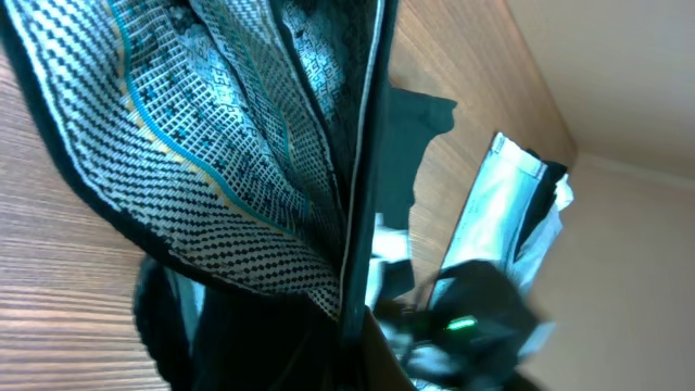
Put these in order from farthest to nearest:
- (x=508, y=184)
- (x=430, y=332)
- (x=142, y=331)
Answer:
(x=508, y=184), (x=142, y=331), (x=430, y=332)

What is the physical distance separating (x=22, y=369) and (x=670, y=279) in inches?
43.37

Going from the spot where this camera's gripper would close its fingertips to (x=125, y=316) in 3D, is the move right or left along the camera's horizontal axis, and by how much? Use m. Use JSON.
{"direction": "left", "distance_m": 0.174}

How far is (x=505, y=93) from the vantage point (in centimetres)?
59.0

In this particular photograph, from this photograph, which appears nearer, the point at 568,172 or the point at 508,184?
the point at 508,184

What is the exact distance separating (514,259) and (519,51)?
44.8 cm

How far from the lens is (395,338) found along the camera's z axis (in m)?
0.273

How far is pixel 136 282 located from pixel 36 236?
73 millimetres

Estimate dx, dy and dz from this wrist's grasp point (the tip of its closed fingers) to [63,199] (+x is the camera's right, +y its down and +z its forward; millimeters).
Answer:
(-187, -32, 135)

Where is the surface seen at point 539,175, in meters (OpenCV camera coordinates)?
(0.393, -0.043, 0.723)

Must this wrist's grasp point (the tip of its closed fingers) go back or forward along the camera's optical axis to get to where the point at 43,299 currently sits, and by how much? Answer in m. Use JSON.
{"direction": "forward", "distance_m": 0.141}

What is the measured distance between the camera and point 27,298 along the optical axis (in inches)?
9.06

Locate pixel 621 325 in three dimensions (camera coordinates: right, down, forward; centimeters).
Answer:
(64.3, 30.3, 82.0)

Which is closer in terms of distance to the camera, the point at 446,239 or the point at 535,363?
the point at 446,239

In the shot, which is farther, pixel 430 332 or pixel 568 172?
pixel 568 172

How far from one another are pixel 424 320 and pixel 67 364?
0.264 meters

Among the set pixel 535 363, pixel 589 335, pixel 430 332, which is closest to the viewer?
pixel 430 332

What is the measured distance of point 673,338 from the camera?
29.93 inches

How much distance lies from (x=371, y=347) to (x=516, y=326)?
187mm

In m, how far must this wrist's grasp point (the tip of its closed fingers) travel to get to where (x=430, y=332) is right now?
0.185

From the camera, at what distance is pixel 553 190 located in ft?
2.641

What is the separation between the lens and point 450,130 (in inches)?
19.71

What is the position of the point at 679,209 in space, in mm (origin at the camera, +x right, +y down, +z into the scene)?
(769, 30, 811)

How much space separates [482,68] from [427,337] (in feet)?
1.378

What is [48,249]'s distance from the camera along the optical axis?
0.231 metres

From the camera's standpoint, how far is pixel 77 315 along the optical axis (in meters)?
0.252

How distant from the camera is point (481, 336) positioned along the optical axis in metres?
0.224
